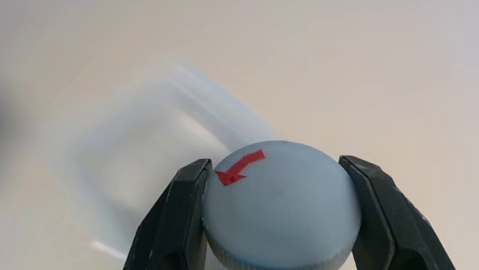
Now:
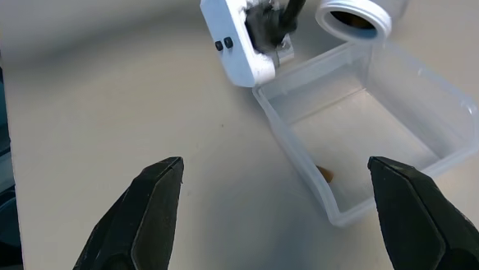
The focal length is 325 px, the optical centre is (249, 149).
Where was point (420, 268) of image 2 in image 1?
on the gripper
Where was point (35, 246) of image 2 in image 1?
out of view
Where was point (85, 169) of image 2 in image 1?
out of view
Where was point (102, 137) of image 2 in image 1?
out of view
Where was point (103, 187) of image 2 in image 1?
out of view
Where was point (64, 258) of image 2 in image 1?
out of view
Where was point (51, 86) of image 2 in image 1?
out of view
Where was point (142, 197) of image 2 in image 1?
on the gripper
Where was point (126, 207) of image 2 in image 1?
on the gripper
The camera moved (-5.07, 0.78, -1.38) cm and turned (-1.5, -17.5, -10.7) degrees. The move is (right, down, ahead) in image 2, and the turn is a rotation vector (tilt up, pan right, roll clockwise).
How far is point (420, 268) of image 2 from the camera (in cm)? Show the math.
Match in image 1: it moves with the camera, so can't triangulate
Estimated depth ≈ 8.4 cm
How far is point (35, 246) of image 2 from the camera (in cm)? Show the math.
Match in image 1: out of view, so can't triangulate
Estimated depth ≈ 23.5 cm
